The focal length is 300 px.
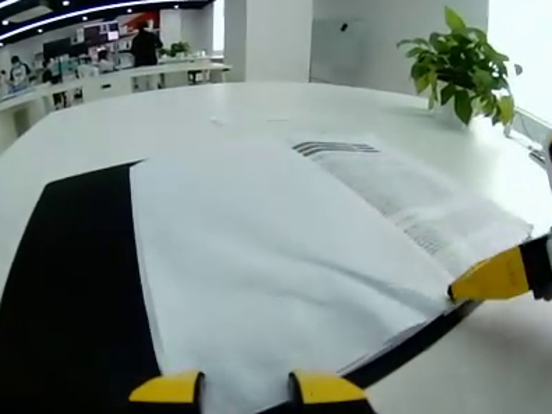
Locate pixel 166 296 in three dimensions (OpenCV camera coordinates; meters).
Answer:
(-0.061, 0.049, 0.151)

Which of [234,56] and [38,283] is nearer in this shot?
[38,283]

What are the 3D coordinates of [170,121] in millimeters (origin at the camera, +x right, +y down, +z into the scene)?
(-185, -157, 490)

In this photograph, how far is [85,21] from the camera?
4649mm

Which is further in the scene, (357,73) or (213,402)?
(357,73)

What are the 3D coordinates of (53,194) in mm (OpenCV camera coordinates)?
(-239, -21, 252)

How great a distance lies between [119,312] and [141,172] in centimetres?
19.3

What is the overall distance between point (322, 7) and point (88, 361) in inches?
159.43

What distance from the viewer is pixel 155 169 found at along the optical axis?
0.300 m

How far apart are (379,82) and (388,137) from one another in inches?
106.87

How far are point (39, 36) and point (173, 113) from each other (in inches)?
288.55

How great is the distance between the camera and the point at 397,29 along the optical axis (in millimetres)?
2372

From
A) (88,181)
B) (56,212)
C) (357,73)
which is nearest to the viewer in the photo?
(56,212)

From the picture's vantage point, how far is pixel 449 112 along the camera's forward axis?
0.726 meters

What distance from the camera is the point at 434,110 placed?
2.801 ft

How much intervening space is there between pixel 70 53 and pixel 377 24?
500.7cm

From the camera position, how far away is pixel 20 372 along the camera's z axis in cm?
9.0

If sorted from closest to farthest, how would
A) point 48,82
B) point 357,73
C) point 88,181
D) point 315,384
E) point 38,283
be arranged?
point 315,384 → point 38,283 → point 88,181 → point 357,73 → point 48,82

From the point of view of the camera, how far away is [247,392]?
0.351 ft

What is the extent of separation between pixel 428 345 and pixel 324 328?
0.064 metres

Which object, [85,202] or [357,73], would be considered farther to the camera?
[357,73]

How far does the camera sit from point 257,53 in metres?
2.556

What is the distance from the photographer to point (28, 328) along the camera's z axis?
11.5cm
